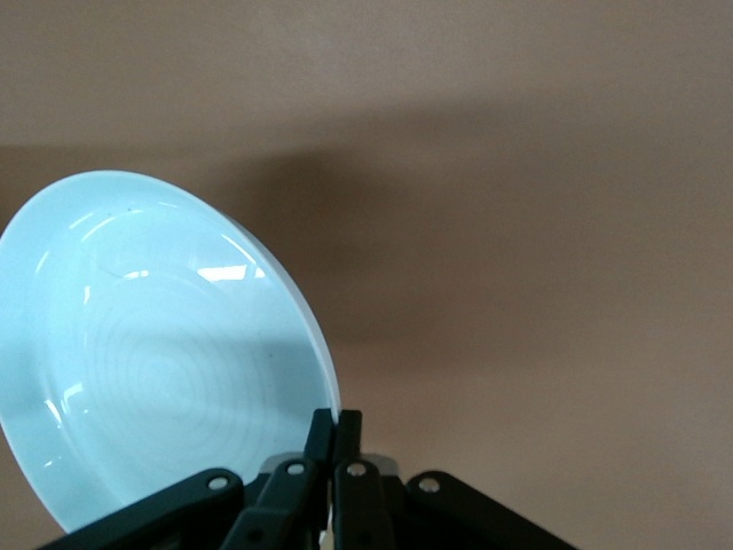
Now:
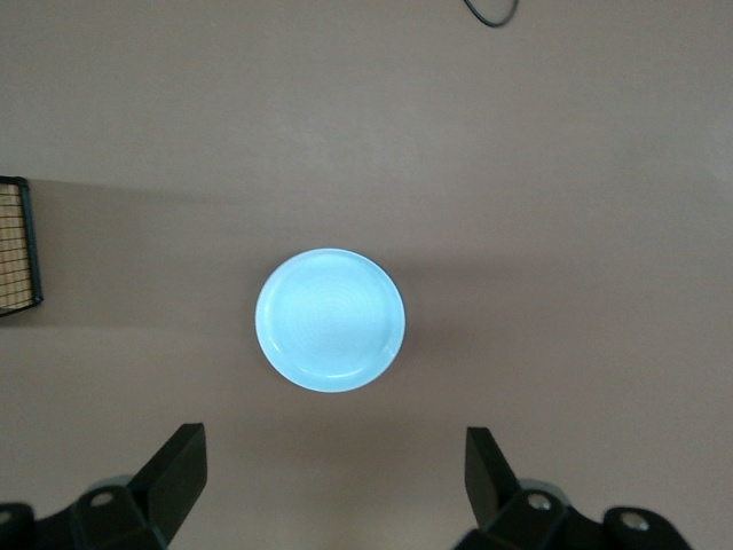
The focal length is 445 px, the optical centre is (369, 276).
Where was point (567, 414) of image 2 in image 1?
[661, 369]
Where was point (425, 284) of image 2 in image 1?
[486, 233]
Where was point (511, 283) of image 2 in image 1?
[600, 221]
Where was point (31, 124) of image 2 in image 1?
out of view
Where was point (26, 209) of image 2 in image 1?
out of view
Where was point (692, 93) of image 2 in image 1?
out of view
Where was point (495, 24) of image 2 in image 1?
out of view
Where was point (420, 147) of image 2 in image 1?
[475, 39]
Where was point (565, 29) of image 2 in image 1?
out of view
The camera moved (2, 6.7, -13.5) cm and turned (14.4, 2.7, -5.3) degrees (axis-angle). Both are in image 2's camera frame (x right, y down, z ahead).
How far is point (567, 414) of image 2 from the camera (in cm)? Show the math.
Match in image 1: (661, 369)
Lens distortion: small
Corrected for the turn = (661, 369) rotated by (-14.4, -2.7, 5.3) degrees = (643, 519)
Disparity in y = 519 - 414 = 105 px
Pixels from centre = 519 - 276 = 243 px
Depth = (focal length * move down - pixels from centre * move ahead) / disparity = (445 * 6.7 - 243 * (-13.5)) / 105 = (2981.5 - (-3280.5)) / 105 = 6262 / 105 = 59.6 cm
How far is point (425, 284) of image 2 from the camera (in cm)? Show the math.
Match in image 1: (486, 233)
Lens distortion: small
Corrected for the turn = (486, 233) rotated by (-14.4, -2.7, 5.3) degrees = (463, 355)
Disparity in y = 355 - 284 = 71 px
Pixels from centre = 355 - 276 = 79 px
Depth = (focal length * move down - pixels from centre * move ahead) / disparity = (445 * 6.7 - 79 * (-13.5)) / 71 = (2981.5 - (-1066.5)) / 71 = 4048 / 71 = 57.0 cm
